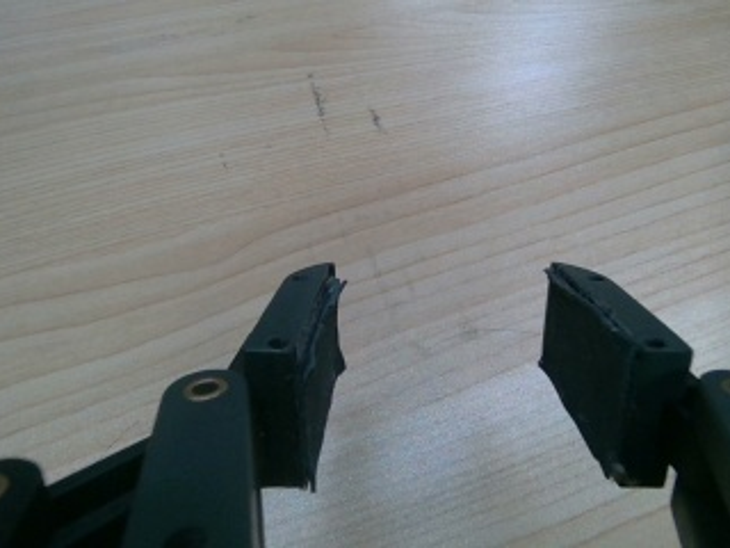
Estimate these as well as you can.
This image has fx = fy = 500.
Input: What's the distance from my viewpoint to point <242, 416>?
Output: 6 cm
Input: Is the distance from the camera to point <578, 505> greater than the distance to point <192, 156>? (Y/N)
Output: N
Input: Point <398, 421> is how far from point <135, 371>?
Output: 8 cm
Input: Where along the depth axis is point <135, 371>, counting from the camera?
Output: 15 cm
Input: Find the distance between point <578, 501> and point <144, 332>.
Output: 14 cm
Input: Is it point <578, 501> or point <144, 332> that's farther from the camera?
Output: point <144, 332>
